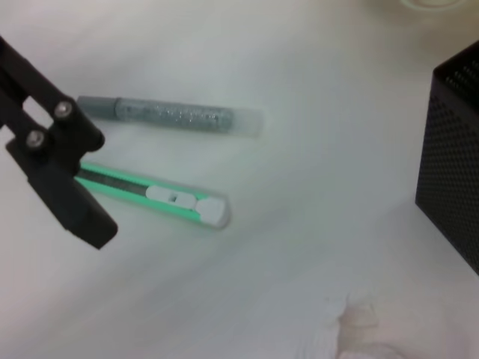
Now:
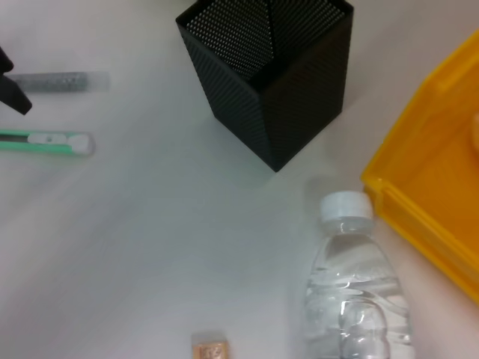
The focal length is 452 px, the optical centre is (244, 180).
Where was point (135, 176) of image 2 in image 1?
[283, 274]
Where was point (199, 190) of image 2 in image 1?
[382, 322]
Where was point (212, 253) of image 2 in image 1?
out of view
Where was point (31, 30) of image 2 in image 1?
[172, 44]
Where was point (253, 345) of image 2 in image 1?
out of view
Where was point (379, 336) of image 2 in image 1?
out of view
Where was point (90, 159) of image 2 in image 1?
[223, 235]
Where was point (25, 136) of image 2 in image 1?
[144, 187]
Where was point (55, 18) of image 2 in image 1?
[202, 32]
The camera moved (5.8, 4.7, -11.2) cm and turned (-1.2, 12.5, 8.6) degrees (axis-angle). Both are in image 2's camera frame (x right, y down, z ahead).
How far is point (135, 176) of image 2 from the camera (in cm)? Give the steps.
Match in image 1: (283, 274)
Lens distortion: small
Without the rotation = (283, 274) rotated by (1.2, -12.5, -8.6) degrees = (197, 265)
Parallax in y = 265 - 176 = 89 px
Pixels from centre = 265 - 180 = 85 px
Depth = (focal length * move down - pixels from centre * move ahead) / parallax = (452 * 4.7 - 85 * (-11.2)) / 89 = (2124.4 - (-952)) / 89 = 3076.4 / 89 = 34.6 cm
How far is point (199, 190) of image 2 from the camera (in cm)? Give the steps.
Match in image 1: (382, 322)
Lens distortion: small
Without the rotation = (382, 322) rotated by (1.2, -12.5, -8.6) degrees = (297, 292)
Parallax in y = 292 - 190 = 102 px
Pixels from centre = 292 - 180 = 112 px
Depth = (focal length * move down - pixels from centre * move ahead) / parallax = (452 * 4.7 - 112 * (-11.2)) / 102 = (2124.4 - (-1254.4)) / 102 = 3378.8 / 102 = 33.1 cm
